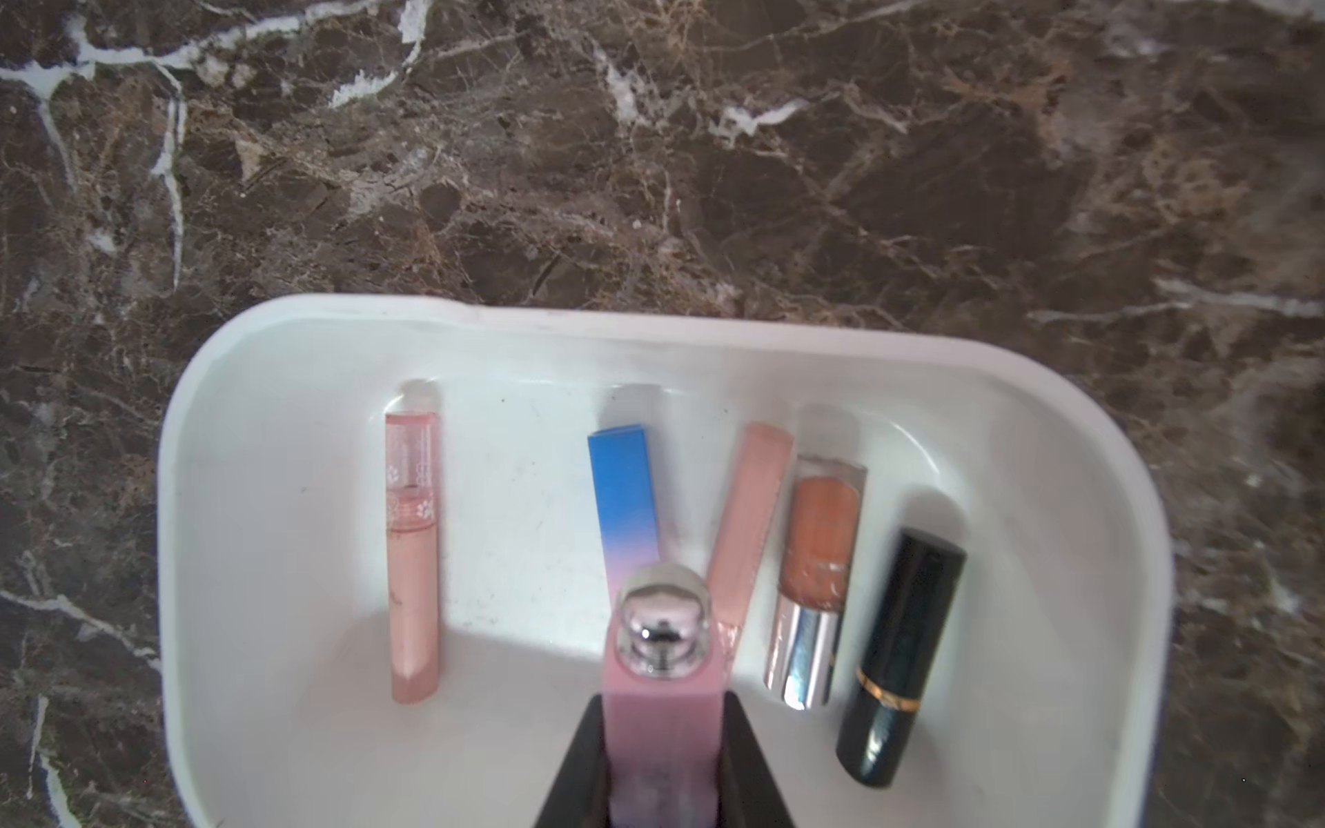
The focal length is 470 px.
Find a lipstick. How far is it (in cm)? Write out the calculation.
Location: (830, 481)
Endpoints: (795, 708), (832, 459)
Size in pixels = √((832 − 795)² + (708 − 459)²) = 252 px
True size ≈ 7.7 cm
Depth = focal length × true size / size in pixels = 470 × 7.7 / 252 = 14.4 cm
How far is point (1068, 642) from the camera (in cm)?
11.2
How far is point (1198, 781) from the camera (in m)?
0.158
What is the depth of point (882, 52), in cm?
15.3
